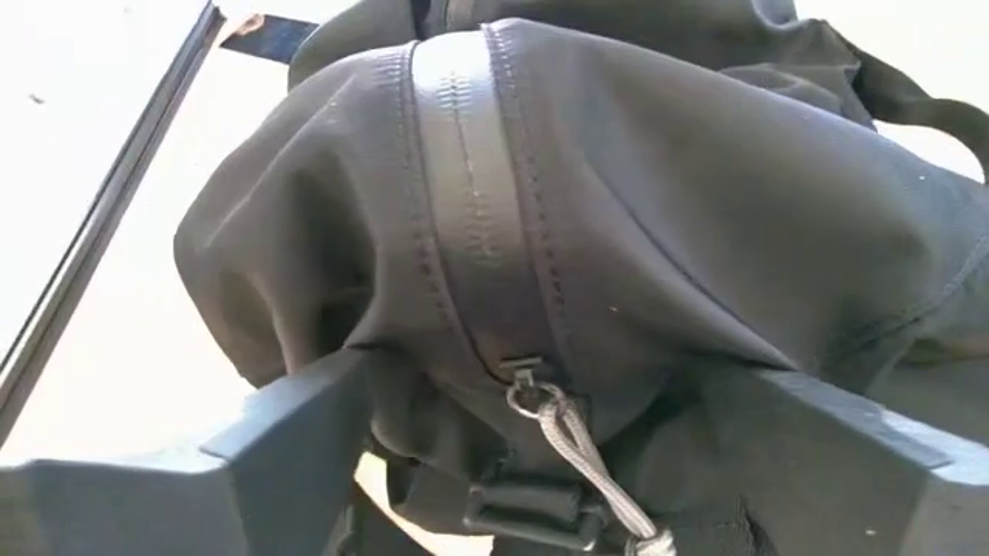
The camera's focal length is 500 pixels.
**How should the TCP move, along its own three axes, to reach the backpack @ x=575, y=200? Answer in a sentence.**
In the tool frame, the backpack is offset from the fingertips by 2 millimeters to the right, 40 millimeters up and 16 millimeters back.

